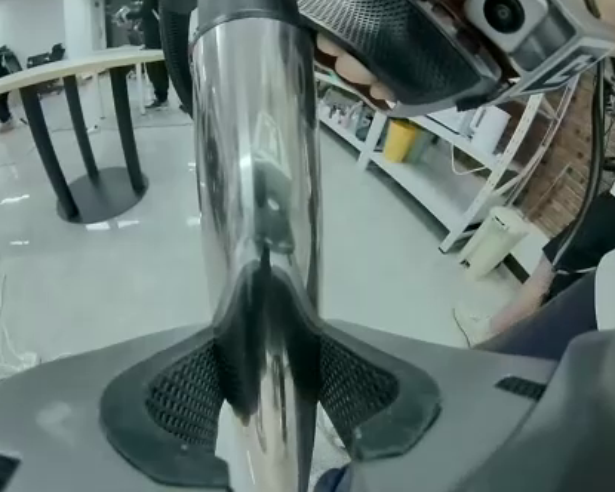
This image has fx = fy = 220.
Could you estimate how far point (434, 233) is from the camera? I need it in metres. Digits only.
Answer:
1.385
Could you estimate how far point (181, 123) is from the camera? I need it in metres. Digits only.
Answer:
1.764
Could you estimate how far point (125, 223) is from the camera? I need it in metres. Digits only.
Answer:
0.848
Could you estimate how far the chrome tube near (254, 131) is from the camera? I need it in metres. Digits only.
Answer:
0.072
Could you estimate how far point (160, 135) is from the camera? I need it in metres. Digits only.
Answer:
1.522
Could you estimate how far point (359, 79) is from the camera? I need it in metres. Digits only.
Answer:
0.092
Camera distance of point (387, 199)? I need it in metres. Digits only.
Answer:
1.543
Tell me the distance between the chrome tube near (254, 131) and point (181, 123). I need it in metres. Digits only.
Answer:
2.368
